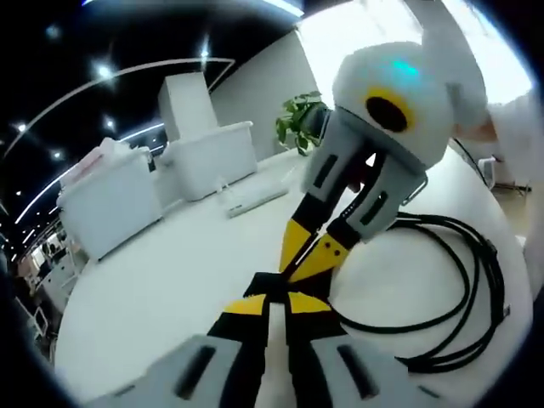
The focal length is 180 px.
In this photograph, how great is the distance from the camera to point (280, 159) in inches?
40.79

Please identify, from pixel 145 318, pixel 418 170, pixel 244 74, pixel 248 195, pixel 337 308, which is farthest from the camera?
pixel 244 74

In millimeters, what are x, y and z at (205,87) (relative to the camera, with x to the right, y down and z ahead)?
(-1306, -2140, 2502)

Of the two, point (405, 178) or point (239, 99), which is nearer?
point (405, 178)

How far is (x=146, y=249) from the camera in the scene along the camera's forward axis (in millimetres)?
351

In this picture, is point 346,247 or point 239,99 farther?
point 239,99

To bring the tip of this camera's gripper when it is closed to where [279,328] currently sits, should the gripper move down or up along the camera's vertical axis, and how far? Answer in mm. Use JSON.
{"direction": "down", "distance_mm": 43}

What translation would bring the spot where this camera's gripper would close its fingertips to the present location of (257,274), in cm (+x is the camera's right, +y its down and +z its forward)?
(-1.6, 1.0, 2.8)

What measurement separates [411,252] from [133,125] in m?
5.328

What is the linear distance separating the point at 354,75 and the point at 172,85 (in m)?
3.318

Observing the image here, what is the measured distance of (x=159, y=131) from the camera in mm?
4024

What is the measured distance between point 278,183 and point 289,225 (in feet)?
1.104

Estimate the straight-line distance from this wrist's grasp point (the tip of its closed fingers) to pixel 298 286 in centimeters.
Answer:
2.7

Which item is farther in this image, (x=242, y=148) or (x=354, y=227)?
(x=242, y=148)

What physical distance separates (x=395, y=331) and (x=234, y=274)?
0.173m

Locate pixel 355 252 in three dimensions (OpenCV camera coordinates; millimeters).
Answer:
(79, 46, 167)

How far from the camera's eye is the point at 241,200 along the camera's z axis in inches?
16.42

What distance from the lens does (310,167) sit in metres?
0.129

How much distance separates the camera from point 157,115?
3432 millimetres

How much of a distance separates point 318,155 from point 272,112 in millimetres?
3209

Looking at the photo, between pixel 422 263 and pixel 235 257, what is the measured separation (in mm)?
218

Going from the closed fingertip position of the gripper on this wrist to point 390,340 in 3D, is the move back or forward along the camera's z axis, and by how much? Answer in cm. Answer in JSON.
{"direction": "back", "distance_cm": 5.0}

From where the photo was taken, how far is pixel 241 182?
72.0 centimetres

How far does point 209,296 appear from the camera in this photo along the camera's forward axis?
167 millimetres

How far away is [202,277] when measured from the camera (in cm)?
20.1

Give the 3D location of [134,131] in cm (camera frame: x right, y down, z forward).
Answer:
(-390.8, -206.9, 338.0)

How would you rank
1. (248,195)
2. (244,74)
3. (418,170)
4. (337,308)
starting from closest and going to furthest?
1. (418,170)
2. (337,308)
3. (248,195)
4. (244,74)
